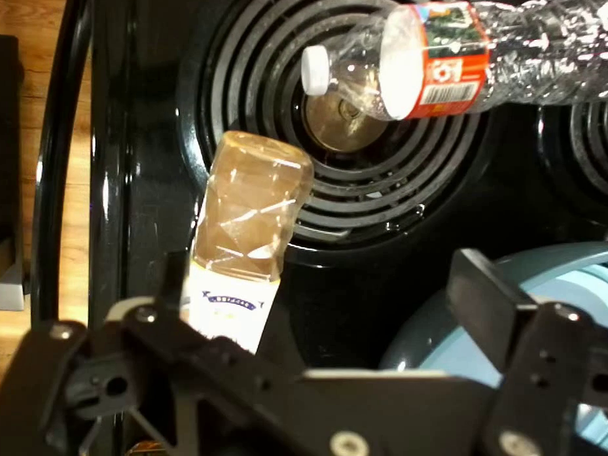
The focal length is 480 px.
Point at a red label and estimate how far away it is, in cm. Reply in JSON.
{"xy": [456, 52], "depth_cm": 25.2}
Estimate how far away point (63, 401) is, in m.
0.088
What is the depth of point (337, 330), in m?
0.386
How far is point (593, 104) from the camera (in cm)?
34.7
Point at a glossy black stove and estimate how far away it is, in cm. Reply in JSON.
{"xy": [517, 178], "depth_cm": 36.3}
